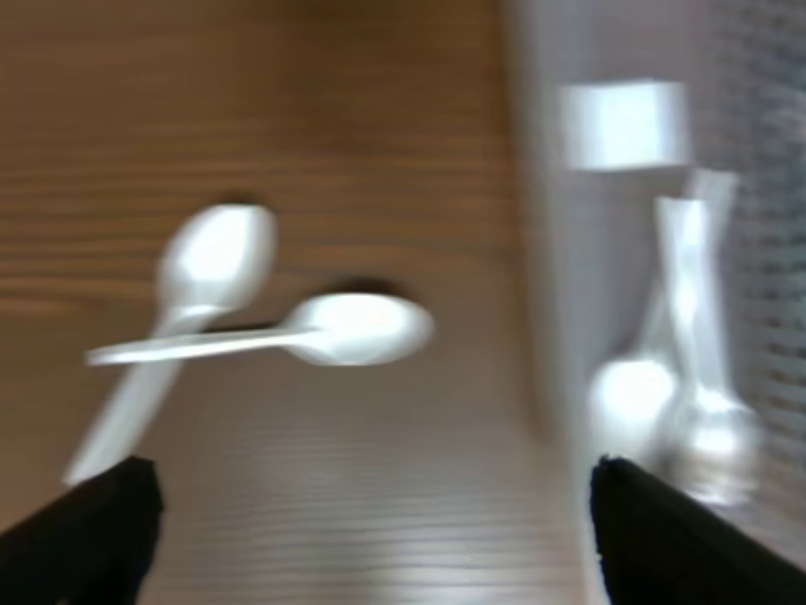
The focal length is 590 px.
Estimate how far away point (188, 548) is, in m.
0.32
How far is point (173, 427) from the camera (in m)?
0.32
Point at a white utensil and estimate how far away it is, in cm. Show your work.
Location: (715, 469)
Edges: (702, 201), (721, 505)
Size in pixels = sqrt((721 - 702)**2 + (505 - 201)**2) = 305 px
Real size ~ 16.7 cm
Depth = focal length * real size / size in pixels = 590 * 16.7 / 305 = 32.3 cm
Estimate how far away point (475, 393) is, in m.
0.32
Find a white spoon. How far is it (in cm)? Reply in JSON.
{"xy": [218, 252], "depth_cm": 30.0}
